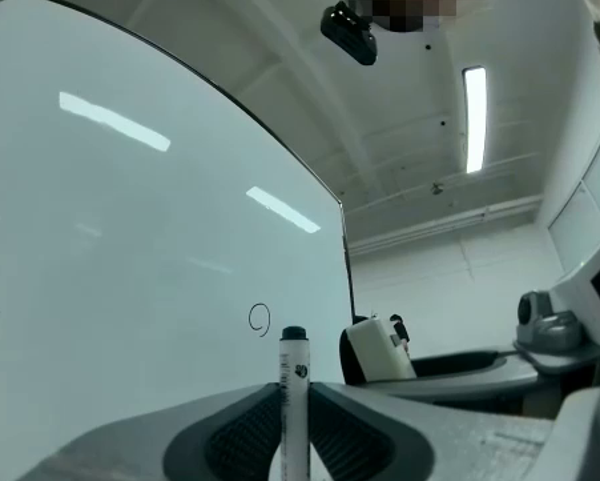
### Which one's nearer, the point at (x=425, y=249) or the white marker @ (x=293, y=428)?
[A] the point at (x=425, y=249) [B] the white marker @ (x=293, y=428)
[B] the white marker @ (x=293, y=428)

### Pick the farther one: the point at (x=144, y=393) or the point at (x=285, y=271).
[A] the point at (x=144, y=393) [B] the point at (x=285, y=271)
[B] the point at (x=285, y=271)

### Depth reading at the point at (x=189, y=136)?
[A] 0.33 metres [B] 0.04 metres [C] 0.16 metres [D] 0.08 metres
[A] 0.33 metres

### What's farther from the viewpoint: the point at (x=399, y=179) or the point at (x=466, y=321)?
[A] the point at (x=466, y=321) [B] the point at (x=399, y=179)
[B] the point at (x=399, y=179)

